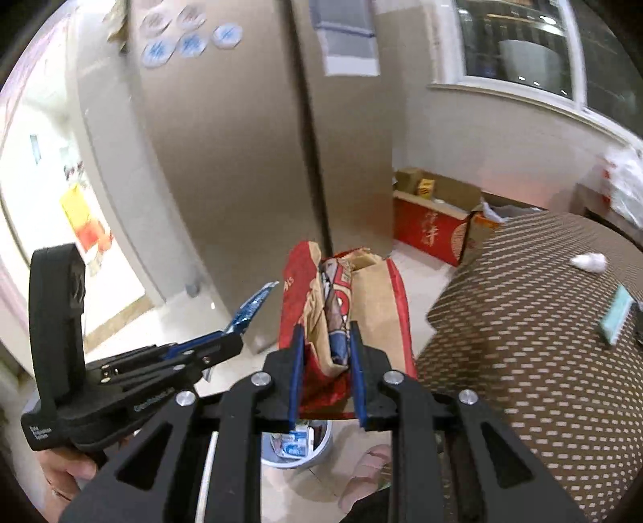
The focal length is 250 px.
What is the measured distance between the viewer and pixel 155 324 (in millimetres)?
1147

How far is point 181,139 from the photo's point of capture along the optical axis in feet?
1.472

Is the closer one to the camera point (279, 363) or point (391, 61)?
point (279, 363)

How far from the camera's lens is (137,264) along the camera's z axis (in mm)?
1060

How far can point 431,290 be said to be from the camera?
1104 millimetres

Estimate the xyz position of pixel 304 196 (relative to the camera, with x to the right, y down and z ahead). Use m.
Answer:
(-0.057, -0.237, 0.769)

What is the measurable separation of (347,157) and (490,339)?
2.612ft

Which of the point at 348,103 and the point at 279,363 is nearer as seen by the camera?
the point at 279,363

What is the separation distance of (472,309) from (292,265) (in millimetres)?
161

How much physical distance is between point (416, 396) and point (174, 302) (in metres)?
1.500

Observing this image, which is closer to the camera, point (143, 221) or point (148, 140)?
point (148, 140)

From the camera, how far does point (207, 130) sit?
481 millimetres

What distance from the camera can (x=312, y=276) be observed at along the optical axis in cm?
14.9

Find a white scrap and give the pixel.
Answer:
(589, 262)

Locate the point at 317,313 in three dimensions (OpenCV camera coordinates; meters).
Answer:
(-0.003, 0.022, 0.127)

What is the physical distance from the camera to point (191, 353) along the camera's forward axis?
0.148 m

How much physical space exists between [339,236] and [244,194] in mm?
437

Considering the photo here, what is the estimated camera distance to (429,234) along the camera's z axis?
1231 millimetres
